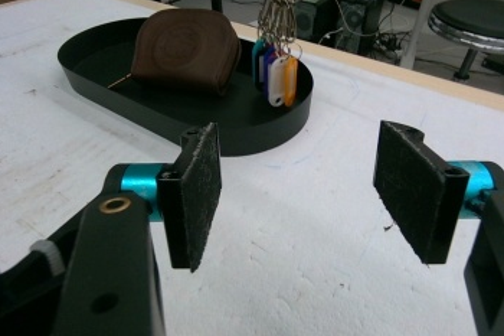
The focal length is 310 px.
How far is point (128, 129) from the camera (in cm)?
28.8
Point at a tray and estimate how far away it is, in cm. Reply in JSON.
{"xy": [257, 126], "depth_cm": 24.6}
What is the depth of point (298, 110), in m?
0.267
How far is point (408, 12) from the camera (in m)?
2.378
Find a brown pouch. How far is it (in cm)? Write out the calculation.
Location: (187, 52)
Endpoints: (137, 40), (239, 57)
Size in pixels = √((239 - 137)² + (57 - 40)²) = 103 px
Physical size ≈ 11.0 cm
Distance = focal length · physical size / size in pixels = 310 · 11.0 / 103 = 33.1 cm
